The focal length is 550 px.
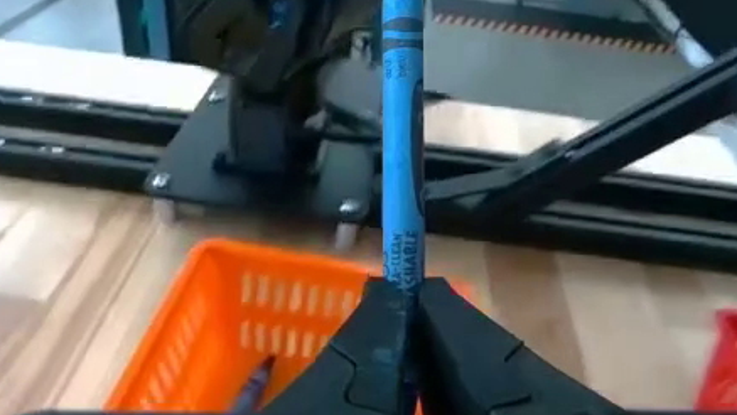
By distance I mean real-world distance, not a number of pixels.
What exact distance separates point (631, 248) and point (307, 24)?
228mm

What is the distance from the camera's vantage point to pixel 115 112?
362 mm

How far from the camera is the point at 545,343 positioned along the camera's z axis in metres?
0.27

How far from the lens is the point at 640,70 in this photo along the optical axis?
2887 millimetres

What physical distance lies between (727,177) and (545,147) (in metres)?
0.21

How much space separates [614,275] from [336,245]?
16.3cm

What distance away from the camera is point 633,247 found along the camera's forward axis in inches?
12.90

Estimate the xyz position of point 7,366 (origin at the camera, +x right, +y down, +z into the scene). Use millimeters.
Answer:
(-155, 68, 229)

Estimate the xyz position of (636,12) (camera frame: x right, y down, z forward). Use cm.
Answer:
(182.4, -132.6, 373.2)

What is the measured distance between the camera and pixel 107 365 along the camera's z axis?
0.24 meters

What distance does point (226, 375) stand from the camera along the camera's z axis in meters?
0.23

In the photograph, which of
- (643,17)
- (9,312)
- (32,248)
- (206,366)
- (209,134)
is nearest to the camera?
(206,366)

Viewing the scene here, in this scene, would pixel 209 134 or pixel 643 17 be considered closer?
pixel 209 134

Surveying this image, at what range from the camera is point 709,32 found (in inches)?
117.90

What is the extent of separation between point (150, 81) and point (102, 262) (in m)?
0.20

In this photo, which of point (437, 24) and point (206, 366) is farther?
point (437, 24)

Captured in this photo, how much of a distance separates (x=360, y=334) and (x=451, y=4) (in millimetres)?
3610

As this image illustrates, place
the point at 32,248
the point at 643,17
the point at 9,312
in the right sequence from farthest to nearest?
the point at 643,17 > the point at 32,248 > the point at 9,312

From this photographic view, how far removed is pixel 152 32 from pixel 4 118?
113.0cm

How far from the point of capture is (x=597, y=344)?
27.6 centimetres

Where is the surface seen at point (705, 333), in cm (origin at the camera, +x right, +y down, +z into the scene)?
(17.9, 6.7, 29.0)

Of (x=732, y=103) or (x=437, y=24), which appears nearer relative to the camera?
(x=732, y=103)

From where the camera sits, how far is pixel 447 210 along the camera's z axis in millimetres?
319
